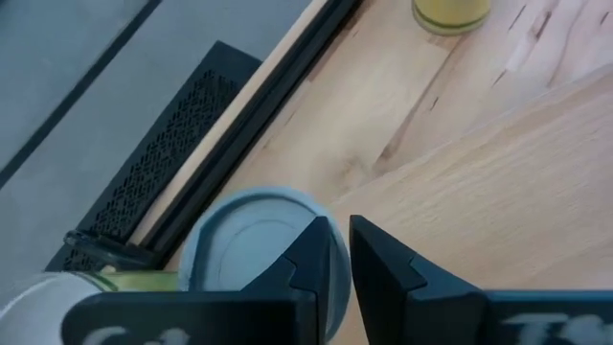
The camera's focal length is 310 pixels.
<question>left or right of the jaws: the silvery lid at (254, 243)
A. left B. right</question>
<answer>A</answer>
